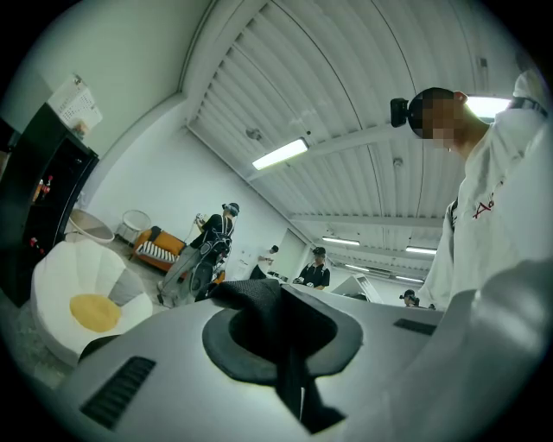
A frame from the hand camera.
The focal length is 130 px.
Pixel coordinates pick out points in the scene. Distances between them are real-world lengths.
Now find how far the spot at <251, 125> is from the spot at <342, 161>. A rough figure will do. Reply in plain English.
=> The straight-line distance between the spot at <342, 161> and the spot at <251, 125> is 165 centimetres.
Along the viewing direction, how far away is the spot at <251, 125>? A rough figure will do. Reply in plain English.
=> The z-distance from the camera to the spot at <251, 125> is 197 centimetres.
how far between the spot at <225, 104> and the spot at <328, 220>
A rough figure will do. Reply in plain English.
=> A straight line from the spot at <225, 104> to the spot at <328, 220> would be 341 centimetres long.
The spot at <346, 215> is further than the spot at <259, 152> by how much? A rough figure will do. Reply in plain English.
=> Along the optical axis, the spot at <346, 215> lies beyond the spot at <259, 152> by 52 centimetres.
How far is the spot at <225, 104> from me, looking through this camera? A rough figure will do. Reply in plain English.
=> The distance between the camera and the spot at <225, 104> comes out to 170 centimetres.
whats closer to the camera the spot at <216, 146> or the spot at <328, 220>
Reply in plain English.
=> Depth-wise, of the spot at <216, 146> and the spot at <328, 220>, the nearer is the spot at <216, 146>.
